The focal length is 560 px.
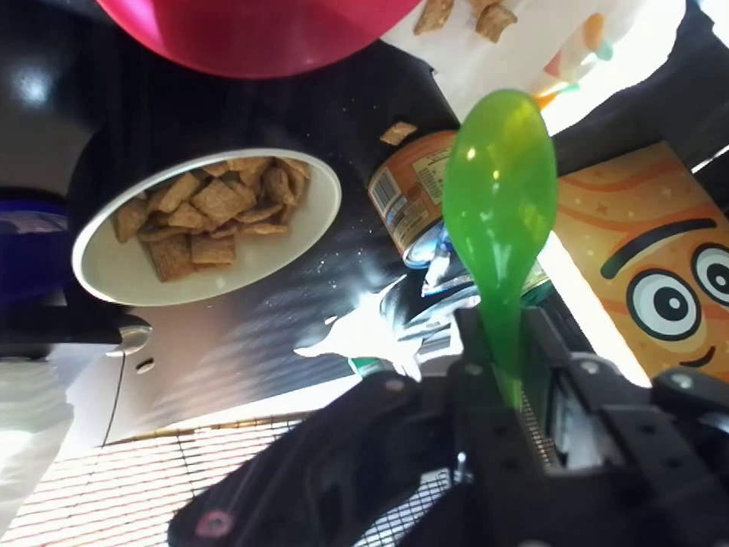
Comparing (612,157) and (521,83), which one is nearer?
(521,83)

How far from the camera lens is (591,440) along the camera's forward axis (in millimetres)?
104

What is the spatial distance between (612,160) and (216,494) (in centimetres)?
58.5

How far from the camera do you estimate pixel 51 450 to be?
0.348 metres

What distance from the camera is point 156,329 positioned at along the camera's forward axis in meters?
0.471

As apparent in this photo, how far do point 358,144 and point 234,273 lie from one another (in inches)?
4.58

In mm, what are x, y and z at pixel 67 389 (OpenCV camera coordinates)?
(-203, 80, 397)

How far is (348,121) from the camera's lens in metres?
0.328

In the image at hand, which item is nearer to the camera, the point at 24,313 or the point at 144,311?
the point at 24,313

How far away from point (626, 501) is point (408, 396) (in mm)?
45

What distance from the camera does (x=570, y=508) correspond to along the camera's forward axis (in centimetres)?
7.9

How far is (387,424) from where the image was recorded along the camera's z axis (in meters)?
0.109

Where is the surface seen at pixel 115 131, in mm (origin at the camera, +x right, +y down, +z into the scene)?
(-95, -55, 221)

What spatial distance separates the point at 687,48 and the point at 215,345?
496mm

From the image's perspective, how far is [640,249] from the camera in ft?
1.727

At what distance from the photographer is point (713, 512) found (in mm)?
71
